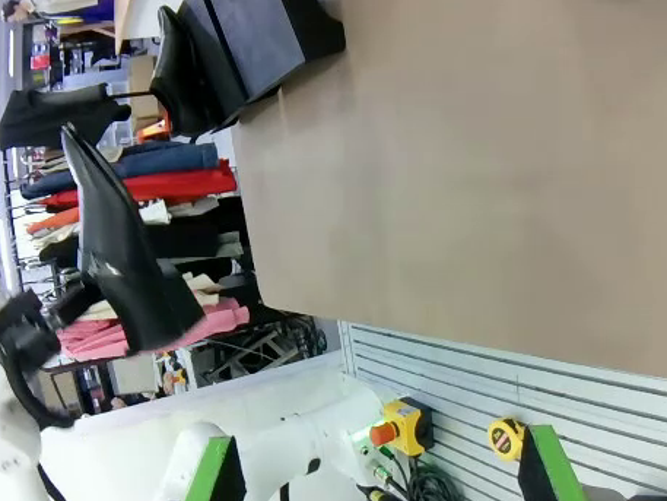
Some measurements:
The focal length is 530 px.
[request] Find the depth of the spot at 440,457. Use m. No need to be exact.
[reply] About 0.87m
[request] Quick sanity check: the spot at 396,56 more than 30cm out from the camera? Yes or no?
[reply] Yes
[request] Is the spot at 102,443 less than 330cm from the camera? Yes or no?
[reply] Yes
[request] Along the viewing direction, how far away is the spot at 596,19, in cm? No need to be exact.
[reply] About 34cm
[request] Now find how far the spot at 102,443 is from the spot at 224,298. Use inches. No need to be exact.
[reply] About 29in
